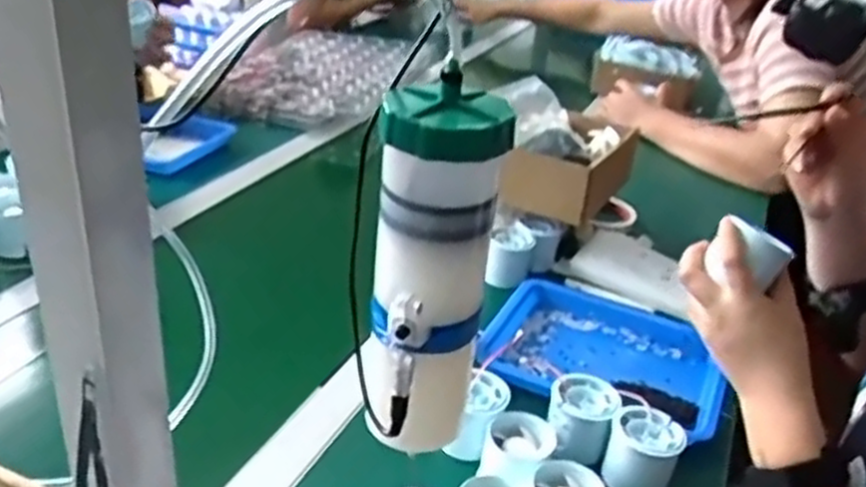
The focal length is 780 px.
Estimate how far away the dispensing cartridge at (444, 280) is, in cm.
37.4
